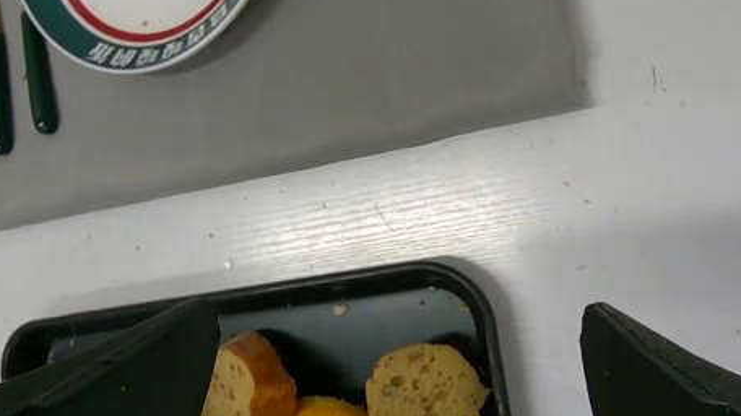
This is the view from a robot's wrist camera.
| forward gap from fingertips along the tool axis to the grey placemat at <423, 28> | 216 millimetres |
